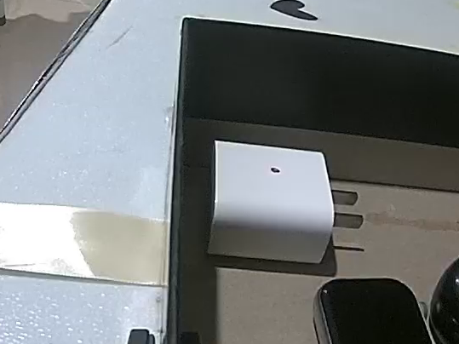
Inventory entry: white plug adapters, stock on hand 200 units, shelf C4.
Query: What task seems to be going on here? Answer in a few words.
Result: Packing or unpacking small items
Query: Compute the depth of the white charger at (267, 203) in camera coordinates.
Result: Around 21.0 centimetres.
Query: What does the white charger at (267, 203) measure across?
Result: Around 4.1 centimetres.
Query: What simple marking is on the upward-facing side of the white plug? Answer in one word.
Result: dot
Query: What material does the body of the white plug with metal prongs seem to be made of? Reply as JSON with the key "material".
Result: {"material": "plastic"}
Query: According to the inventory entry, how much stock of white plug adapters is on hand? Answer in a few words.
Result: 200 units
